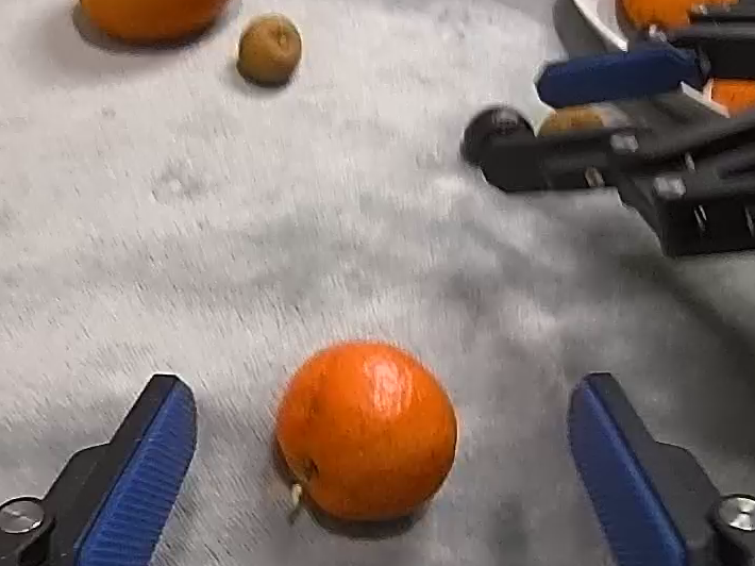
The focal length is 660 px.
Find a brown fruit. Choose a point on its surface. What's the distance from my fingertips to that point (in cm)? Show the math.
Where the fingertips would meet: at (383, 384), depth ≈ 13.1 cm
Brown fruit: at (270, 49), depth ≈ 23.7 cm
Forward = object depth − fingertip depth = 23.7 − 13.1 = 10.6 cm
Right of the fingertips ≈ -4.2 cm
Down from the fingertips ≈ -9.6 cm
Total distance = √(forward² + right² + down²) = √(10.6² + (-4.2)² + (-9.6)²) = 14.9 cm
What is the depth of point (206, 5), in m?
0.24
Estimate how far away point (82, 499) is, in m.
0.08
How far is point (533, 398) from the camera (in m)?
0.18
